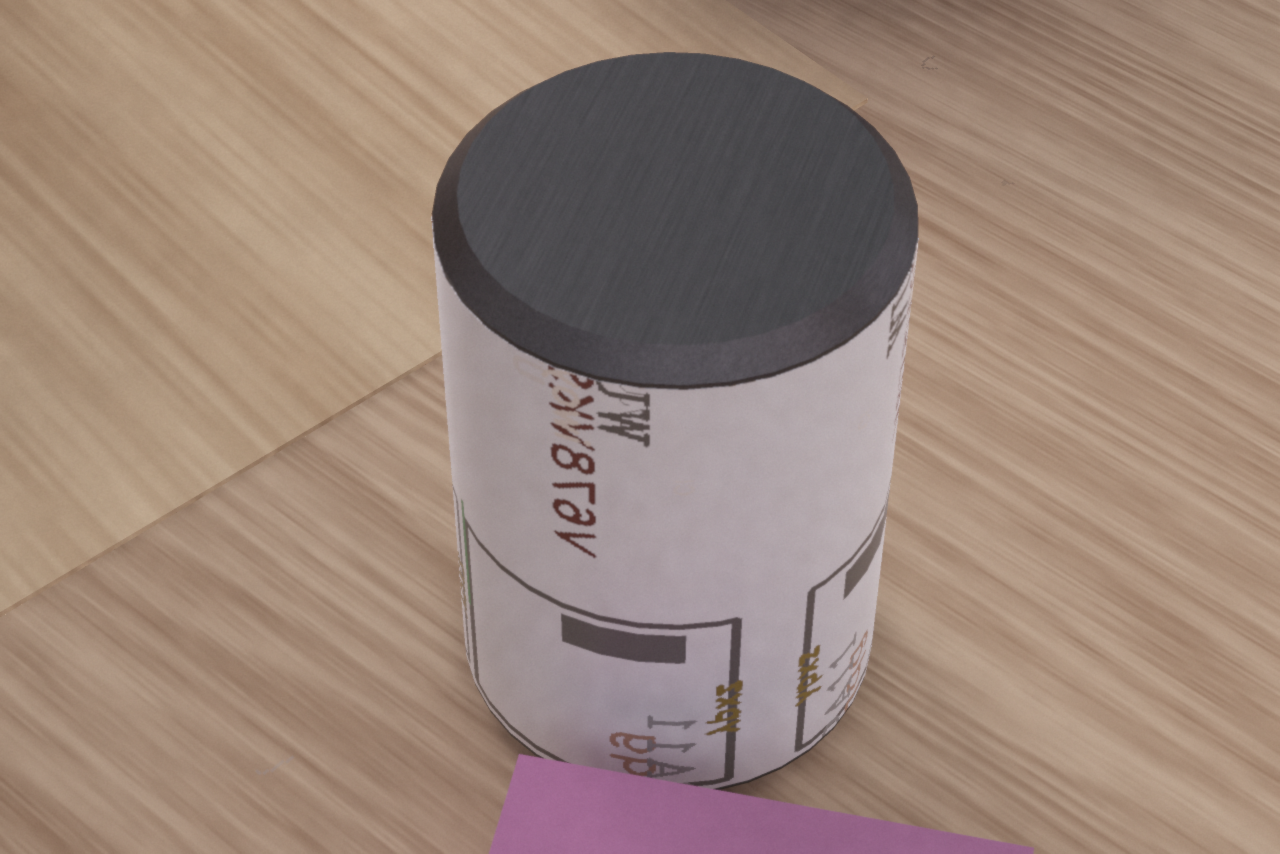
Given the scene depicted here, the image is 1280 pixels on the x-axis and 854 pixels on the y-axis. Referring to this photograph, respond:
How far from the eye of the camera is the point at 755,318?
1.166 feet

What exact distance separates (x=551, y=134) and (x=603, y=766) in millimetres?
111

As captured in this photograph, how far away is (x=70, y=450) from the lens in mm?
484

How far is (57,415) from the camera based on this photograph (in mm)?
491

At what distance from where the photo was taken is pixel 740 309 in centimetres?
35.7

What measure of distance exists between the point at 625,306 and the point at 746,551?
0.048 metres

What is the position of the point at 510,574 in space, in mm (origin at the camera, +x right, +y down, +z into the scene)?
(-21, 24, 400)

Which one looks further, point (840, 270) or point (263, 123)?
point (263, 123)

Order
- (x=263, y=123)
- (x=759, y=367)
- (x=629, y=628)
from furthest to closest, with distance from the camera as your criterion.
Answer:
(x=263, y=123) > (x=629, y=628) > (x=759, y=367)

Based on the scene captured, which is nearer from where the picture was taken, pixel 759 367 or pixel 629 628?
pixel 759 367

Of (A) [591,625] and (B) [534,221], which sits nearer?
(B) [534,221]

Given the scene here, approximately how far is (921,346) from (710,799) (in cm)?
14.0

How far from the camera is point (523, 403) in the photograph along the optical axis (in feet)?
1.200

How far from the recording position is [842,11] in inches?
22.89

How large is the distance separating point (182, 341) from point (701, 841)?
17.3 centimetres

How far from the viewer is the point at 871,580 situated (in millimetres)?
419

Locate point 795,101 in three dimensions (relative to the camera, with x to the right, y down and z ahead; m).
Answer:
(0.024, -0.051, 0.388)

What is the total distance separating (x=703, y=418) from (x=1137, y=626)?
0.443 ft

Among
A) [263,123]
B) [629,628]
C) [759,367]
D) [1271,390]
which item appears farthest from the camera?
[263,123]

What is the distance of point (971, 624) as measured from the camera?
1.501 ft

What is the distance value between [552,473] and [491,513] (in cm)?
2.4

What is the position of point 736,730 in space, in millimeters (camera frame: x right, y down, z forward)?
(16, 51, 416)

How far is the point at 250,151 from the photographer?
1.788 feet
